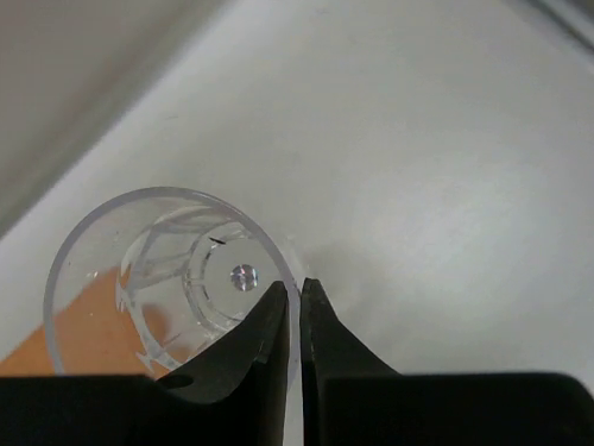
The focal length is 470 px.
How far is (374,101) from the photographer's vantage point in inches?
13.51

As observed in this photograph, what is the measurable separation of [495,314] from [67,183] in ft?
1.21

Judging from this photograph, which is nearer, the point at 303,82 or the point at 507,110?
the point at 507,110

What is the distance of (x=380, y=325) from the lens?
317mm

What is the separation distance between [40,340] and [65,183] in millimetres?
136

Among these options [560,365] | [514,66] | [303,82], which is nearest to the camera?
[560,365]

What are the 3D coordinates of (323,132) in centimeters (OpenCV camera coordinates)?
(2.0, -6.7, 35.2)

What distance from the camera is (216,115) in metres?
0.38

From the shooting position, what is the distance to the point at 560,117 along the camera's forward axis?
11.88 inches

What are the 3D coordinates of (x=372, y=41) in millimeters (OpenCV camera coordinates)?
(57, -136, 351)

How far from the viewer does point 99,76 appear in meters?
0.38

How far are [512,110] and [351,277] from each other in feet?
0.52

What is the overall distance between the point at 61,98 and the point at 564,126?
371mm

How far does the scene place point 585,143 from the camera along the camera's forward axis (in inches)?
11.62

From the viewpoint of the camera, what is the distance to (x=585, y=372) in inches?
10.80

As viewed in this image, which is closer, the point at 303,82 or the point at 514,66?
the point at 514,66

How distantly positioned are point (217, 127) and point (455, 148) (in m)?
0.18

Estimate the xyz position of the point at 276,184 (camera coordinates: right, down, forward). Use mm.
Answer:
(-15, -29, 358)

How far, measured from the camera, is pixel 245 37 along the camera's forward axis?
0.39 meters

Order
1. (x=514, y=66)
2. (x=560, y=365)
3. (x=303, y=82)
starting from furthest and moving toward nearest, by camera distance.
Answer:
(x=303, y=82)
(x=514, y=66)
(x=560, y=365)

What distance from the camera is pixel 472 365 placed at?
0.29m

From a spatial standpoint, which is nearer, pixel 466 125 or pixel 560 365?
pixel 560 365

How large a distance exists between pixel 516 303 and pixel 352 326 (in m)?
0.11
